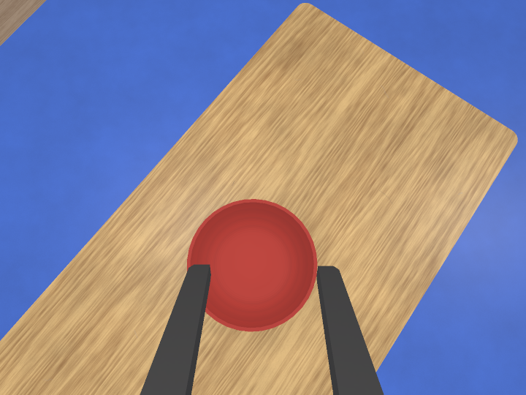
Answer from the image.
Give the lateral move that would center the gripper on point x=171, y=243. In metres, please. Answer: My estimate is 0.09 metres left.
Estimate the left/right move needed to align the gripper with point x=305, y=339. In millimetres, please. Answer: Estimate: 36 millimetres right.
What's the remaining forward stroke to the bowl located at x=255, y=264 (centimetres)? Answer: Around 16 centimetres forward.
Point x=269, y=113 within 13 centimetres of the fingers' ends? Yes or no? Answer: no
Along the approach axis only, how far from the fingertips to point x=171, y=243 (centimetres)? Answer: It's 17 centimetres.
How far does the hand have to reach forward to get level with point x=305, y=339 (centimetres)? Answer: It's 11 centimetres.
